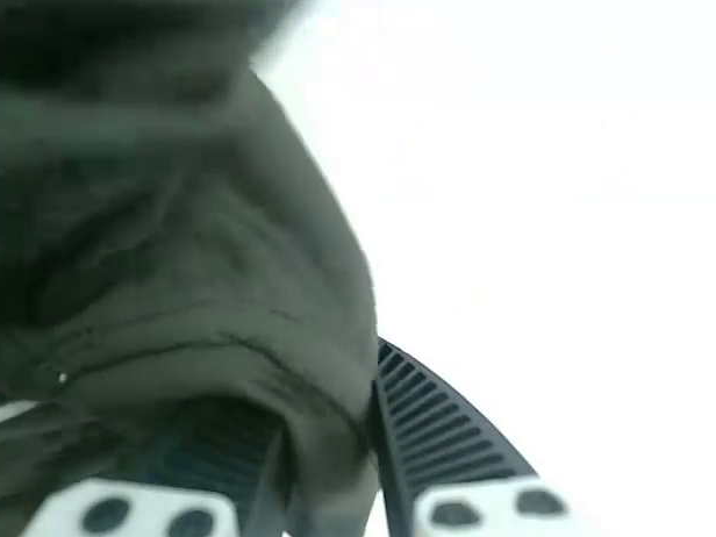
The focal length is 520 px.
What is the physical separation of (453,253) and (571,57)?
0.058 m

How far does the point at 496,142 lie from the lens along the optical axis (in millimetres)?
139

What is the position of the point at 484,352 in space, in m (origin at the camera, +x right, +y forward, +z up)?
(0.038, 0.156, -0.025)

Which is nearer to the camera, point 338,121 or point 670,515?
point 338,121

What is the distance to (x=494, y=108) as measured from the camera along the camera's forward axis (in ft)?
0.447

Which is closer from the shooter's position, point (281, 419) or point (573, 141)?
point (281, 419)

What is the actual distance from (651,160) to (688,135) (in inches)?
0.44

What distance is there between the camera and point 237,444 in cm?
9.2

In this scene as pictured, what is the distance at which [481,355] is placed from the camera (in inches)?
6.15

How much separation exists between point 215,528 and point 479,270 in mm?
100

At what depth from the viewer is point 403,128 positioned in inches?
5.43

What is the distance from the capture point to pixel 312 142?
0.452ft

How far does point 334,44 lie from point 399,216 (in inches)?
1.85

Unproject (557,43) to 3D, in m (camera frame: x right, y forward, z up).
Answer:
(0.050, 0.131, 0.057)

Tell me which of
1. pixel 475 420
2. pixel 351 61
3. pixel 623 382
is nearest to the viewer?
pixel 475 420

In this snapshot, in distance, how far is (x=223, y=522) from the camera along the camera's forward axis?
0.232ft

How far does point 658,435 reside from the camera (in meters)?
0.165

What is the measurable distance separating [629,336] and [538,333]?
0.027 m

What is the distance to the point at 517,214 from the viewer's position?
14.4 cm

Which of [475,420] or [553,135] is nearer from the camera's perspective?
[475,420]

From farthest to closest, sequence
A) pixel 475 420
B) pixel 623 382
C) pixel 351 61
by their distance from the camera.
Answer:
pixel 623 382 > pixel 351 61 > pixel 475 420

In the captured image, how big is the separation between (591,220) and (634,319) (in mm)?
34

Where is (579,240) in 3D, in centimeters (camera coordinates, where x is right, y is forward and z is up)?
(6.2, 14.5, 0.8)
